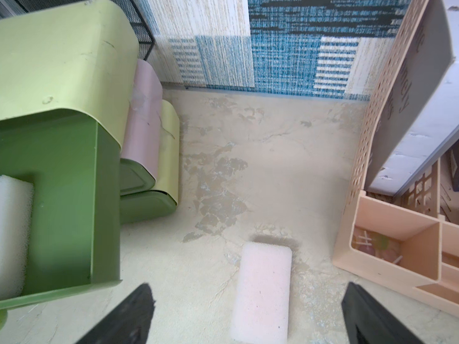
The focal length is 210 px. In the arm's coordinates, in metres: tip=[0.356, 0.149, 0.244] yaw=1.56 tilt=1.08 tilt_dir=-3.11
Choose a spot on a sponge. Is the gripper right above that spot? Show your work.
Sponge: pixel (5, 223)
Going straight down, the gripper lands at: (264, 327)
Offset right in the picture ≈ -0.243 m
Offset up in the picture ≈ 0.070 m
Picture right, in the arm's axes = (cos(yaw), sin(yaw)) = (cos(1.56), sin(1.56)) = (0.011, 1.000)
Picture up, in the arm's axes = (-sin(yaw), cos(yaw)) = (-1.000, 0.011)
Move = offset right * picture right + offset up * picture up = -0.243 * (0.011, 1.000) + 0.070 * (-1.000, 0.011) = (-0.073, -0.242) m
New position = tip + move = (0.356, 0.149) + (-0.073, -0.242) = (0.283, -0.093) m
Length of the move = sqrt((-0.073)^2 + (-0.242)^2) = 0.253 m
Lined up (within 0.02 m)? 0.253 >= 0.02, so no
